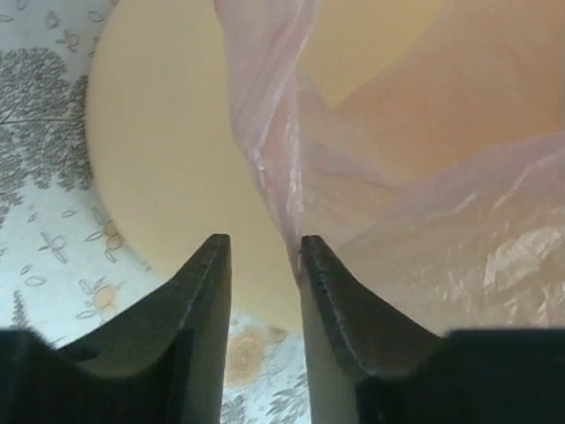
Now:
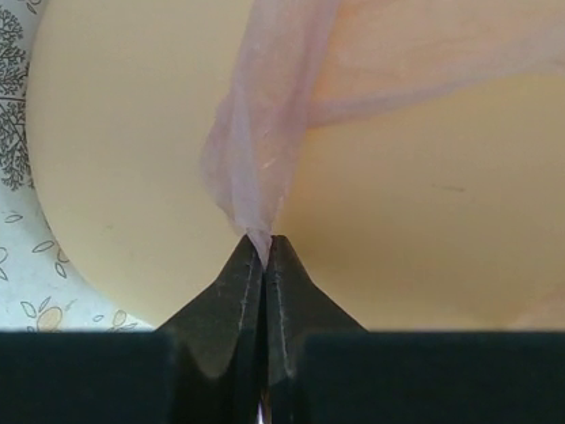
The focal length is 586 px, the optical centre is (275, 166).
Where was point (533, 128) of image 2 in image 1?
[403, 100]
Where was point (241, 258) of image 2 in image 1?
on the gripper
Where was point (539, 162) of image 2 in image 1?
[410, 126]
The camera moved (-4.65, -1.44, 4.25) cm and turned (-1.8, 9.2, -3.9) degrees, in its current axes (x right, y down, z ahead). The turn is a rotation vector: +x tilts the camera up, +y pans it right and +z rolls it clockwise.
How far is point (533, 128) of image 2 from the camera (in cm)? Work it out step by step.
Same point in image 1: (403, 100)
Lens distortion: small
Corrected for the turn = (403, 100) rotated by (1.8, -9.2, 3.9) degrees = (312, 88)
Disparity in x = 312 - 533 = -221 px
Pixels from centre = 312 - 275 = 37 px
Depth = (focal length * move right - pixels from centre * move ahead) / disparity = (586 * (-4.65) - 37 * 4.25) / (-221) = (-2724.9 - 157.25) / (-221) = -2882.15 / (-221) = 13.0 cm
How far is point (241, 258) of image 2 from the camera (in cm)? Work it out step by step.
Same point in image 1: it moves with the camera, so can't triangulate
Estimated depth ≈ 12.1 cm
